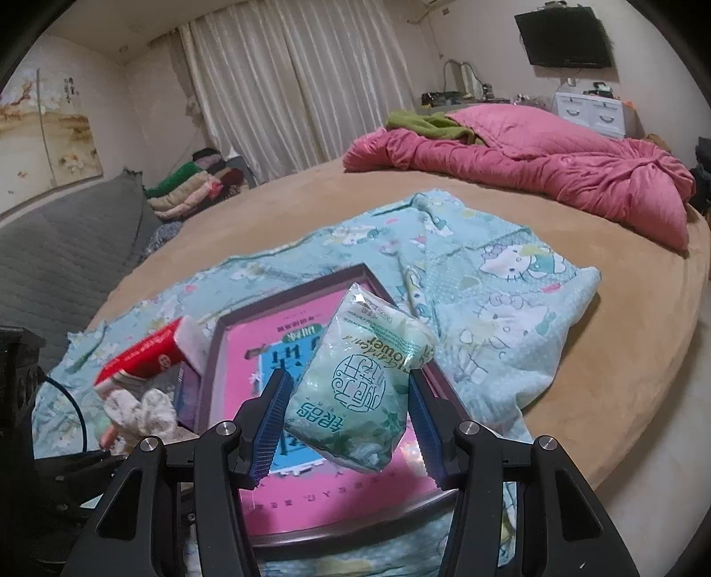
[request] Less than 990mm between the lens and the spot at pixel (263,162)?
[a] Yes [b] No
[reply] [b] No
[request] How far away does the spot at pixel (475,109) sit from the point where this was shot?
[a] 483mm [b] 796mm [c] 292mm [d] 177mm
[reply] [b] 796mm
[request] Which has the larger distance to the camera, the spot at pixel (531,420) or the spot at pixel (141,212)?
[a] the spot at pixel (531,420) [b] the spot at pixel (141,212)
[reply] [b] the spot at pixel (141,212)
